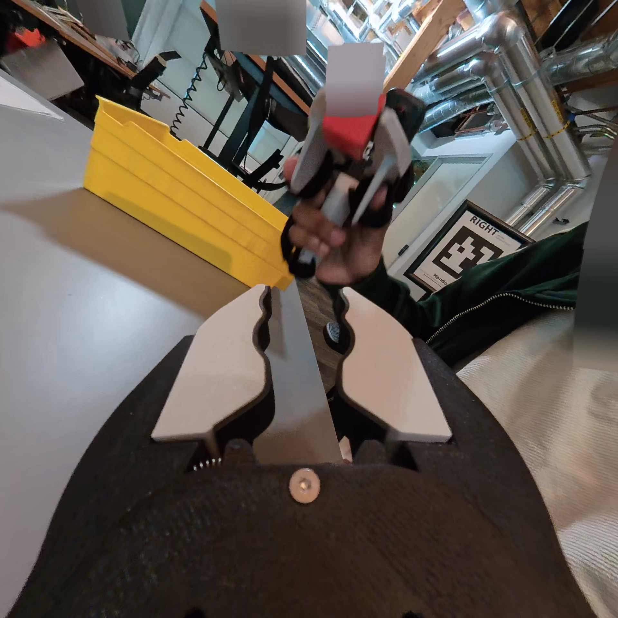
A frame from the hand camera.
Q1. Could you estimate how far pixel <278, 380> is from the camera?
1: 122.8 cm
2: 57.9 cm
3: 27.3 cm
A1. 3

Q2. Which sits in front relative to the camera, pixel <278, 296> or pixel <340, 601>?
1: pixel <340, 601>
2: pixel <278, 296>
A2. 1

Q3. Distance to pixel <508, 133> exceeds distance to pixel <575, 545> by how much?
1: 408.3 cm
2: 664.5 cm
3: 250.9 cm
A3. 3

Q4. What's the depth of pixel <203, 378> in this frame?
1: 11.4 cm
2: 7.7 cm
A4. 2

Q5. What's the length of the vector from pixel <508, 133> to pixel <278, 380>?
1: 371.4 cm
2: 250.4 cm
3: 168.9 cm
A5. 1

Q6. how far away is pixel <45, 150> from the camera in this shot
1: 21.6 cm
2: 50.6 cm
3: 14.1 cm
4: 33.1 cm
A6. 4

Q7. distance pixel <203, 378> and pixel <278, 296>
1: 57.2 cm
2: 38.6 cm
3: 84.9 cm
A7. 2

